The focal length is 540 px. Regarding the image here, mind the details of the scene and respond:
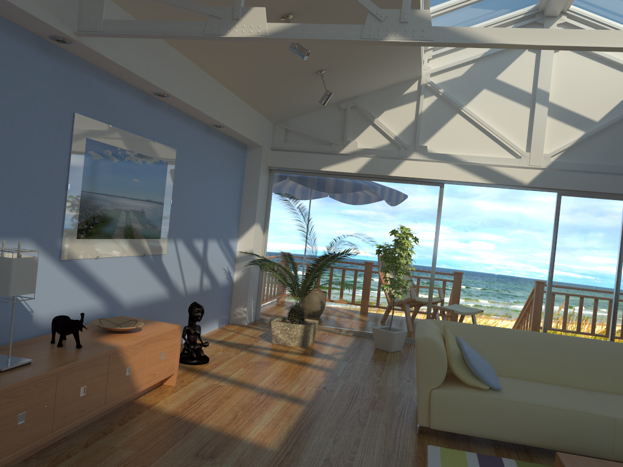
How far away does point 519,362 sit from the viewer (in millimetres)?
3940

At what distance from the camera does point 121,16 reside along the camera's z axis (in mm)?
3458

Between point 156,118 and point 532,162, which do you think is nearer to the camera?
point 156,118

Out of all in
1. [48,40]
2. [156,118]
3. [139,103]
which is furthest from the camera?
[156,118]

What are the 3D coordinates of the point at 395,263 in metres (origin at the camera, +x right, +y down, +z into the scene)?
(0.92, 0.33, 5.88)

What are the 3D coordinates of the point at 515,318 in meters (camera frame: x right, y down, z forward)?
(4.73, 1.97, 12.50)

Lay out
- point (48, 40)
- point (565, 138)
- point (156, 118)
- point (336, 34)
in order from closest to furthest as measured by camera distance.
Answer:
point (336, 34)
point (48, 40)
point (156, 118)
point (565, 138)

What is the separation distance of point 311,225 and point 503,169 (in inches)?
94.7

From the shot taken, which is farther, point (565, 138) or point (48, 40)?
point (565, 138)

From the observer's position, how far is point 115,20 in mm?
3008

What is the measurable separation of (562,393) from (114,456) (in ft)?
9.11

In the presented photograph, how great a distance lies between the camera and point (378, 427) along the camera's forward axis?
3.59 metres

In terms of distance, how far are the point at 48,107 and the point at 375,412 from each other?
2.94m

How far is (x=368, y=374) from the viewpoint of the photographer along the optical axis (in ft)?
16.0

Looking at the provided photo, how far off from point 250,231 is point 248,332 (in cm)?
122

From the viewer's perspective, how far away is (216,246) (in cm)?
598

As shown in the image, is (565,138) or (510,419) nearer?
(510,419)

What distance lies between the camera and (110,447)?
2.87 metres

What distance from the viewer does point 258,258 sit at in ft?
22.5

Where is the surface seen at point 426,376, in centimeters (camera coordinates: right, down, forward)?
(74, 93, 349)

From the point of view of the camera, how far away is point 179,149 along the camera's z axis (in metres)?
4.87

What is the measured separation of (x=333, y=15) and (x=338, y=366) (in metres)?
3.09

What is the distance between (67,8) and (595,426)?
3.88 m
